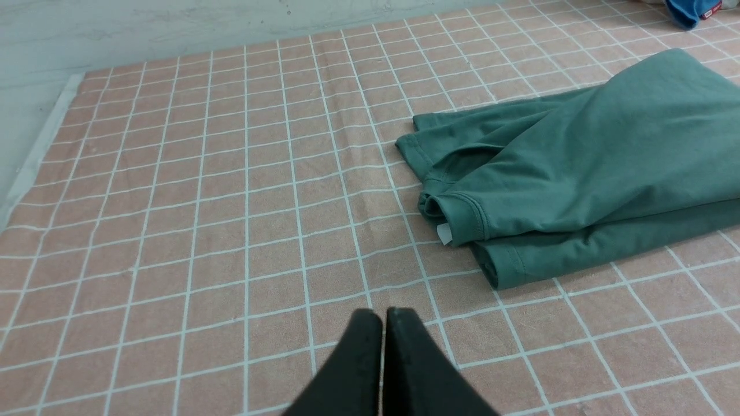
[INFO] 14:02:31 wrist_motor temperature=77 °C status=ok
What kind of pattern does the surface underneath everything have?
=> A grid of pale lines
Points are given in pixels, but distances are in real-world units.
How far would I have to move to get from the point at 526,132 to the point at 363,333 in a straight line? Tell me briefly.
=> Approximately 420 millimetres.
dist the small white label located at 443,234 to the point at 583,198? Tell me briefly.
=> Approximately 113 millimetres.
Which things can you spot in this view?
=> Folded cloth, quilted surface, dark gripper, blue item at the corner
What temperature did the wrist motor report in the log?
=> The wrist motor reported 77 °C.
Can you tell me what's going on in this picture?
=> A dark gripper points toward a pinkish-brown surface with a pale grid, where a dark green piece of fabric lies loosely folded on the right.
